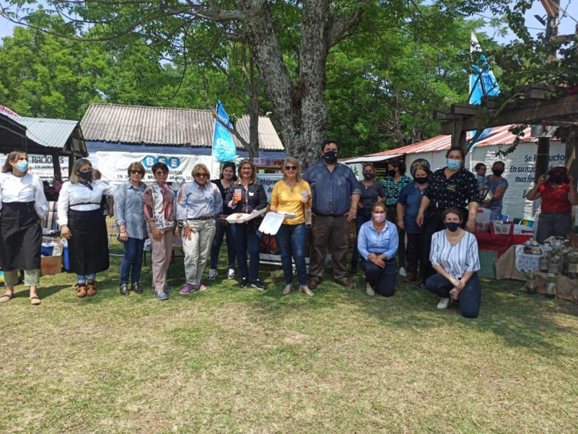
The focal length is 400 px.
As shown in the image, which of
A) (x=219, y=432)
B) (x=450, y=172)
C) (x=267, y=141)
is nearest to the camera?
(x=219, y=432)

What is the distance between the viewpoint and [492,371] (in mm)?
3271

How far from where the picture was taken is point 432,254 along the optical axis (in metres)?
4.91

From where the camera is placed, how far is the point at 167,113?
24.9m

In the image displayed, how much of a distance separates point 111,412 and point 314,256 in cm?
344

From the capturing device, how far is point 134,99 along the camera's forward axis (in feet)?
109

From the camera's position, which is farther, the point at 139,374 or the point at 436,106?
the point at 436,106

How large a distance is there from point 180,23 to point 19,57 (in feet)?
97.6

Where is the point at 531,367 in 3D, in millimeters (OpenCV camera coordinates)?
(2004, 1245, 3336)

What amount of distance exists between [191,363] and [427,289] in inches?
121

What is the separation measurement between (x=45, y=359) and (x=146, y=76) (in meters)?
7.98

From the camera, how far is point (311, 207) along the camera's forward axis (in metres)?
5.48

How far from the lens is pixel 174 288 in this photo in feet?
18.6

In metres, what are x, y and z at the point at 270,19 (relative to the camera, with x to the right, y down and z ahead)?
(-0.30, -3.13, 6.42)

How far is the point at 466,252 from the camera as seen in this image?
185 inches

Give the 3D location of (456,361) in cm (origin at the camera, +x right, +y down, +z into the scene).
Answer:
(143, 123, 343)

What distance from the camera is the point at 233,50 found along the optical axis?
10539mm

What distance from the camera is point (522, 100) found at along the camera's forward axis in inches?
231

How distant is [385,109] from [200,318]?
61.1ft

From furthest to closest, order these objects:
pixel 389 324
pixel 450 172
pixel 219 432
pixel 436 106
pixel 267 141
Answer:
pixel 267 141
pixel 436 106
pixel 450 172
pixel 389 324
pixel 219 432

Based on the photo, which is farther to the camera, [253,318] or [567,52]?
[567,52]

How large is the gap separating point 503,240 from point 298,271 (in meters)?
3.39

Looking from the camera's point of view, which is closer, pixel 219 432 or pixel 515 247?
pixel 219 432
